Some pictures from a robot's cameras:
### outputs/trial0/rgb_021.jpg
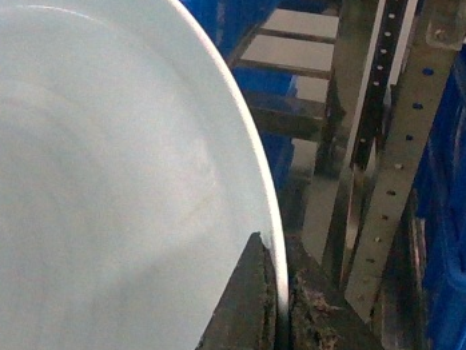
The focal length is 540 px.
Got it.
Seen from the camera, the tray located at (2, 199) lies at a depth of 13.6 cm.
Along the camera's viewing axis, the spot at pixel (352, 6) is 59.3 cm out.
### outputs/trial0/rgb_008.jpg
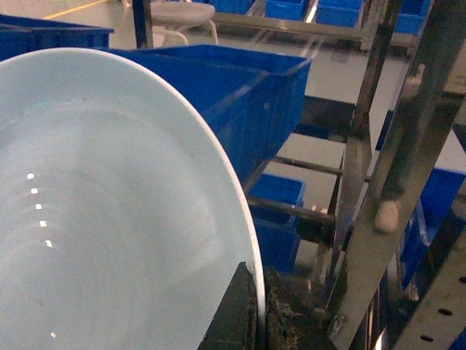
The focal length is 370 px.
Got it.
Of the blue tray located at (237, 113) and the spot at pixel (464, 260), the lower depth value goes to the spot at pixel (464, 260).
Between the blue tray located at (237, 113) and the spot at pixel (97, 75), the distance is 38.3 cm.
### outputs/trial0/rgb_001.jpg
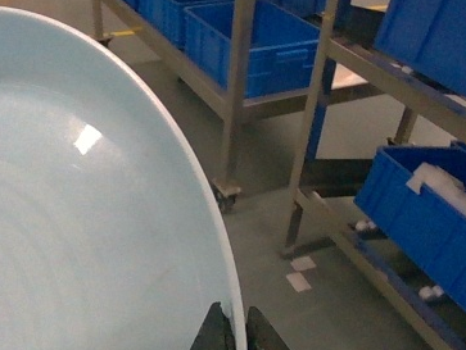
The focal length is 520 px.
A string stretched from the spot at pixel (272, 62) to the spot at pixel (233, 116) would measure 19.2 cm.
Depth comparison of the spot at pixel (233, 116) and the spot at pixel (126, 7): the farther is the spot at pixel (126, 7).
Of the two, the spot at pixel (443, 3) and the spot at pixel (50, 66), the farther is the spot at pixel (443, 3).
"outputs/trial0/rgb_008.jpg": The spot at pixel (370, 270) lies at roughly 35.3 cm from the camera.
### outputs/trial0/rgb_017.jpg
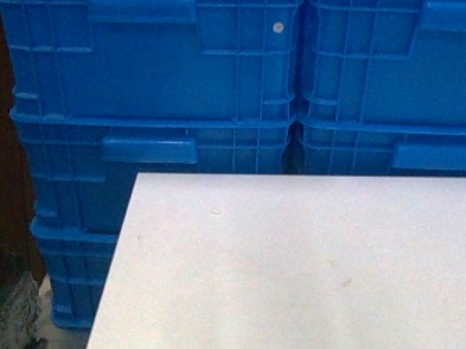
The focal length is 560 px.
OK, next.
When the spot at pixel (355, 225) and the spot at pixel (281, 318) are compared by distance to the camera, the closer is the spot at pixel (281, 318).
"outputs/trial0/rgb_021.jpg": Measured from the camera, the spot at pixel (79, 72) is 13.0 cm away.
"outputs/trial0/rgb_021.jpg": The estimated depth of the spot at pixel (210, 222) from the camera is 11.1 cm.
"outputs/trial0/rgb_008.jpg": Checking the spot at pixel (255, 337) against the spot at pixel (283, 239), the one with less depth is the spot at pixel (255, 337).
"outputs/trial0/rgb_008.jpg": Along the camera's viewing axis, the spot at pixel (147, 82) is 11.5 cm out.
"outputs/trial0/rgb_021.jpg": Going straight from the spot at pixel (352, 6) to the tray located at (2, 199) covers 53.4 cm.
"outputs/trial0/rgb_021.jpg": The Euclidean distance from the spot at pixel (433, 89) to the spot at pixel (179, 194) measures 62.1 cm.
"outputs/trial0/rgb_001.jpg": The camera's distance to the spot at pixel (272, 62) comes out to 151.4 cm.
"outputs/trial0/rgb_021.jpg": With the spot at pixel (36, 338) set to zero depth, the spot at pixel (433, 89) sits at 54.2 cm.
